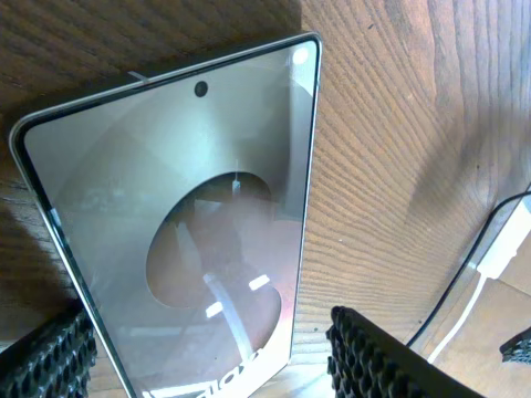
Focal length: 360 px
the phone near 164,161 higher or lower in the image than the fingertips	Higher
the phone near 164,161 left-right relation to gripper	Left
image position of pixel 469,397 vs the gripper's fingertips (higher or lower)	Lower
